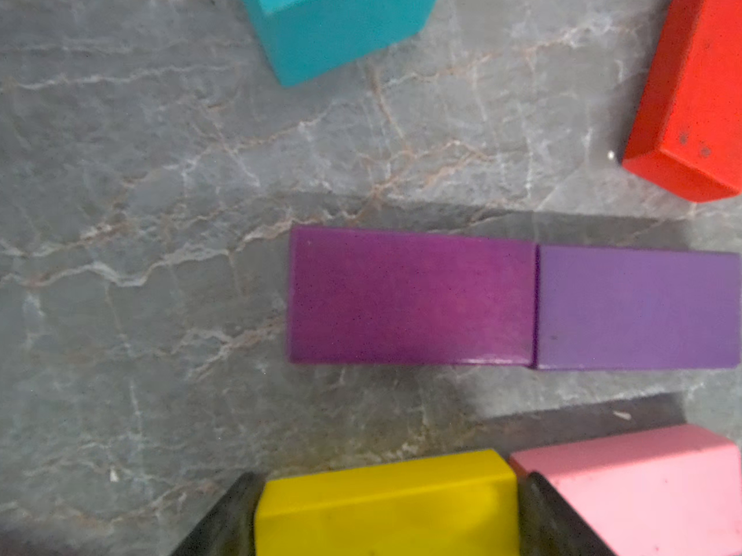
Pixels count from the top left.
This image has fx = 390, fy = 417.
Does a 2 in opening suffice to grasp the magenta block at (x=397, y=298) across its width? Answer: Yes.
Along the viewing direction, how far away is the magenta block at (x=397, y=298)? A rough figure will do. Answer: 4 in.
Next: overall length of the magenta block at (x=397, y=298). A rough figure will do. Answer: 2 in.
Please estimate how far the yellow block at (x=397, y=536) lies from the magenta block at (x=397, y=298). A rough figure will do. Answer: 2 in.
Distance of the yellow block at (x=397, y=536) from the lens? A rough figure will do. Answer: 3 in.
